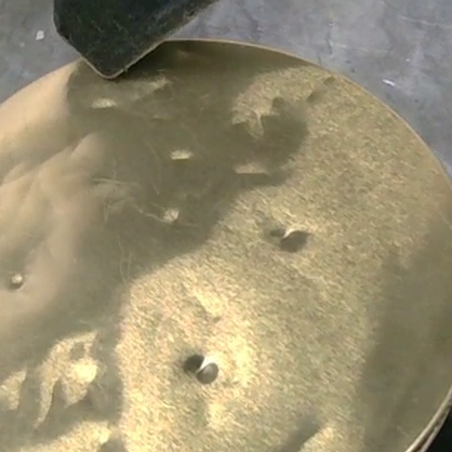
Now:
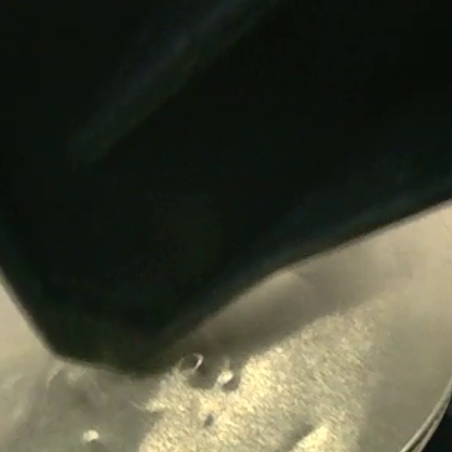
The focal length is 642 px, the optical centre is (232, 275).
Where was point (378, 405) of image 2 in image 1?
moved
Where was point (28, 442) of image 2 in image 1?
moved
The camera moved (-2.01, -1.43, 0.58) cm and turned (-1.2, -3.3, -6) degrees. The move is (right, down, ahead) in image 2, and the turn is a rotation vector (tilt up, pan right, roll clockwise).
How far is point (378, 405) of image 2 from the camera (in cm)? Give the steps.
In image 1: it moved, so can't triangulate
Depth by eye: about 8.1 cm
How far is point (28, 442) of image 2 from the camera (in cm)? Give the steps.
In image 1: it moved, so can't triangulate
Depth by eye: about 7.7 cm
